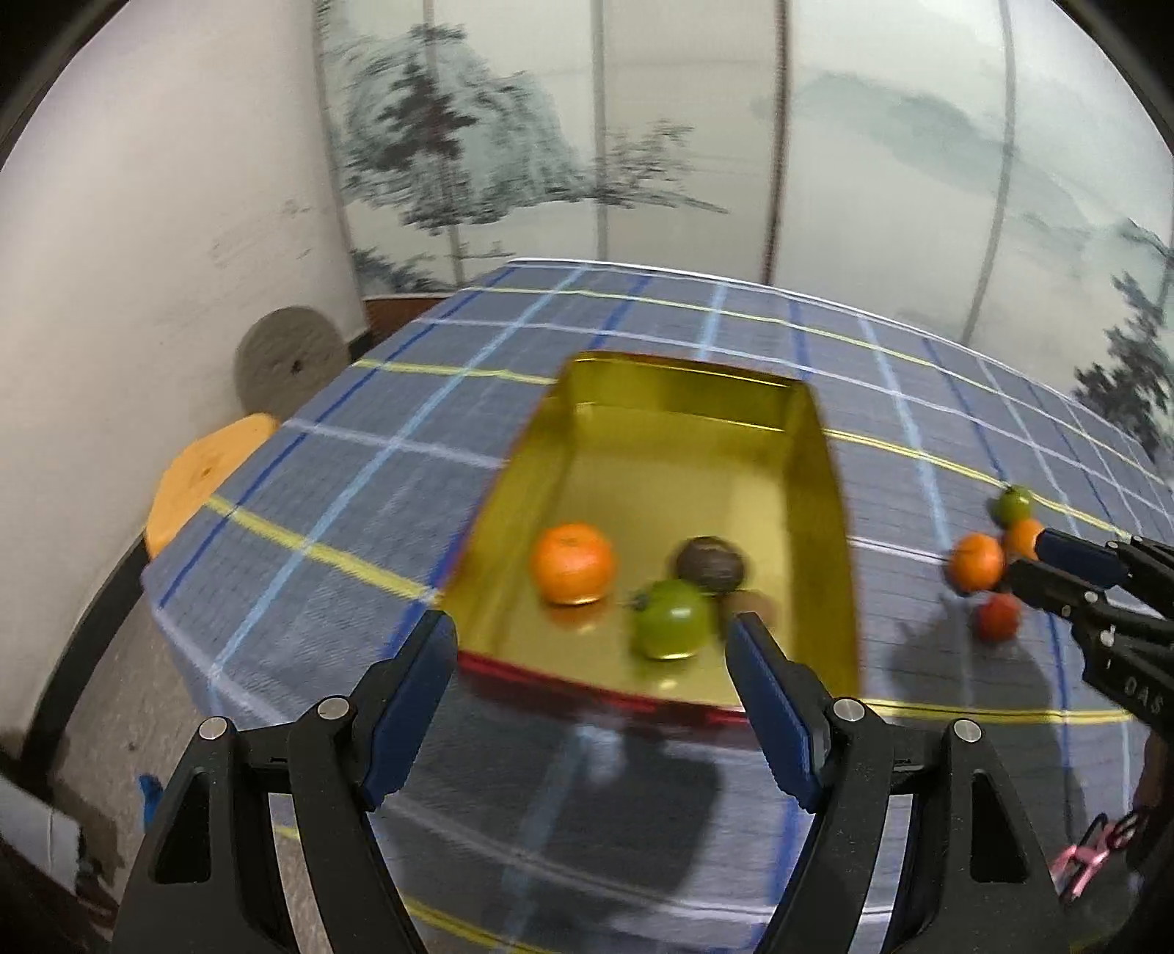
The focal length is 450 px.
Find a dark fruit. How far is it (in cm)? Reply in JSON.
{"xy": [709, 563], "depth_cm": 20.8}
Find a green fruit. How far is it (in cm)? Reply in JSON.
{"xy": [672, 618], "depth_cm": 18.6}
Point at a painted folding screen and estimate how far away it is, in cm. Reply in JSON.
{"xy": [661, 147], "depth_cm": 80.5}
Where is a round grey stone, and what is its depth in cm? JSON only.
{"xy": [290, 360], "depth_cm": 124.8}
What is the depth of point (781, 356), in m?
0.412
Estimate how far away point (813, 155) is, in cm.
61.0
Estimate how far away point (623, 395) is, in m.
0.333
